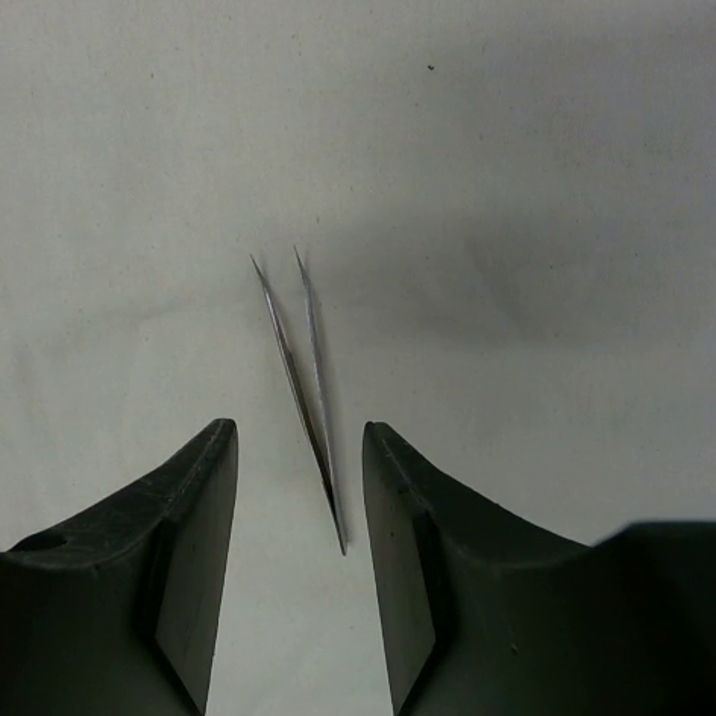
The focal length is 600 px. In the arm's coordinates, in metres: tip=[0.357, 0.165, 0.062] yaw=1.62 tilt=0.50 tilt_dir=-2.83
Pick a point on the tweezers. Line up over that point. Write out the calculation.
Tweezers: pixel (319, 428)
Going straight down, the gripper lands at: (312, 348)
Offset right in the picture ≈ 0.004 m
Offset up in the picture ≈ -0.030 m
Picture right, in the arm's axes = (cos(yaw), sin(yaw)) = (cos(1.62), sin(1.62)) = (-0.049, 0.999)
Picture up, in the arm's axes = (-sin(yaw), cos(yaw)) = (-0.999, -0.049)
Move = offset right × picture right + offset up × picture up = 0.004 × (-0.049, 0.999) + (-0.030) × (-0.999, -0.049) = (0.030, 0.005) m
Target = tip + move = (0.357, 0.165) + (0.030, 0.005) = (0.387, 0.170) m
Distance to move = √(0.030² + 0.005²) = 0.030 m
Lined up to begin with (within 0.02 m)? 0.030 ≥ 0.02, so no
